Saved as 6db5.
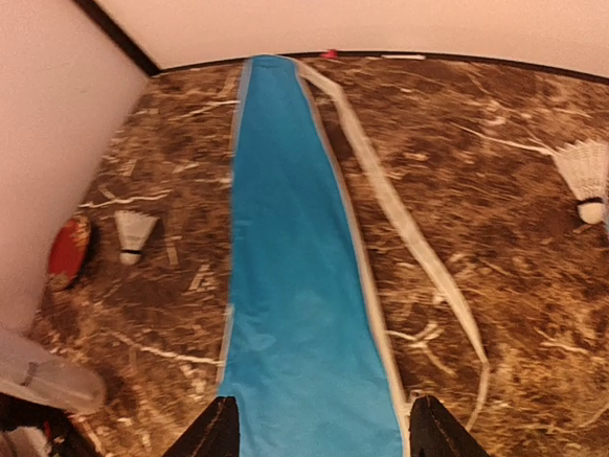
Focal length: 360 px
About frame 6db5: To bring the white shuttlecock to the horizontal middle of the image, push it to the left.
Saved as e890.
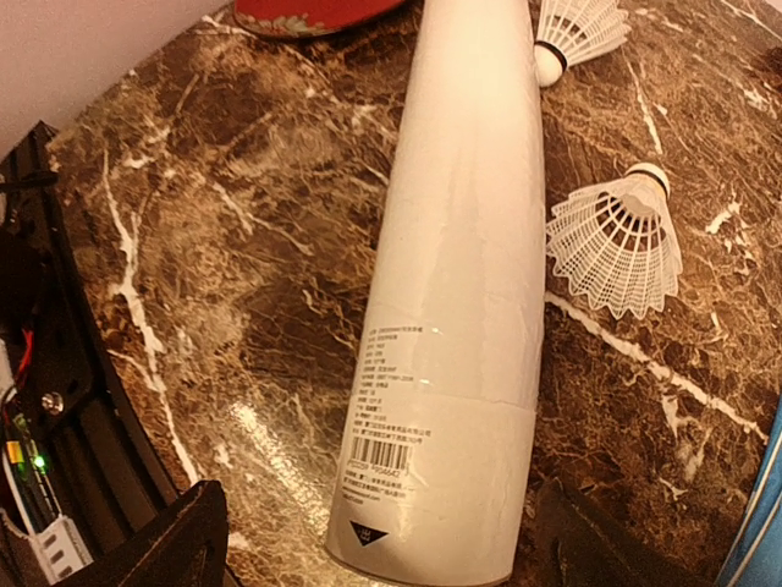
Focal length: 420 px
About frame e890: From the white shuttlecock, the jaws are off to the left as seen in the photo.
